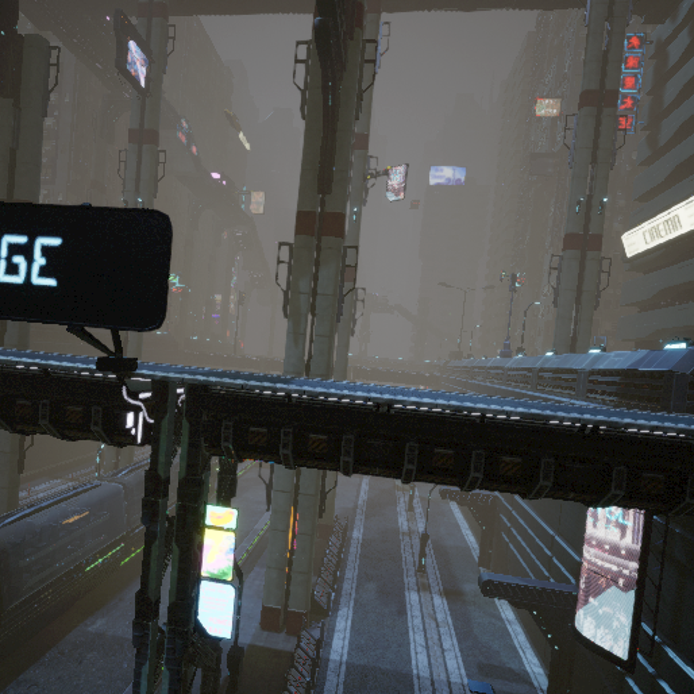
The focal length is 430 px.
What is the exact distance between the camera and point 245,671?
16.3m

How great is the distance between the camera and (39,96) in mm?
21379

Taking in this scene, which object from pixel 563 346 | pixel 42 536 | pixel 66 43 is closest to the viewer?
pixel 42 536

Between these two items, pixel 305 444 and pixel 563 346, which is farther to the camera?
pixel 563 346

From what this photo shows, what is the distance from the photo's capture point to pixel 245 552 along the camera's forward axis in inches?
1071

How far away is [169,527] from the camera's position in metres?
11.0

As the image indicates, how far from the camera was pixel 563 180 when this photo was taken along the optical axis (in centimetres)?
5942

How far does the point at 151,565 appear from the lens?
9774mm

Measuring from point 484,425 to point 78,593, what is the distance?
21709 millimetres

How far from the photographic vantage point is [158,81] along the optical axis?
32003 millimetres

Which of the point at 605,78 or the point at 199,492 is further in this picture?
the point at 605,78

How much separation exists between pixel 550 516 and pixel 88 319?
68.3 feet

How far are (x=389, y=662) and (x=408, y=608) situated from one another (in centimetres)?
460

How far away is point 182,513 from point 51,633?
16.1 metres

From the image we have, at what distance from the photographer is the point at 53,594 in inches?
691

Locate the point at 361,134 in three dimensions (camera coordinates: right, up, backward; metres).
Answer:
(0.82, 14.29, -30.47)

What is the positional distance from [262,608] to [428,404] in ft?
54.0

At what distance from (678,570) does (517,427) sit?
7.72 meters

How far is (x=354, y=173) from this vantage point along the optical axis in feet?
99.8

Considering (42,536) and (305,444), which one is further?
(42,536)

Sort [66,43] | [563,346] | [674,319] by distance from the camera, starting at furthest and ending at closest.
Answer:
[66,43] > [674,319] > [563,346]

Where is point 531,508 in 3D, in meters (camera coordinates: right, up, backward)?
(9.58, -8.56, -22.72)

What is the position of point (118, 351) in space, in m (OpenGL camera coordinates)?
(-4.65, -0.12, -8.49)
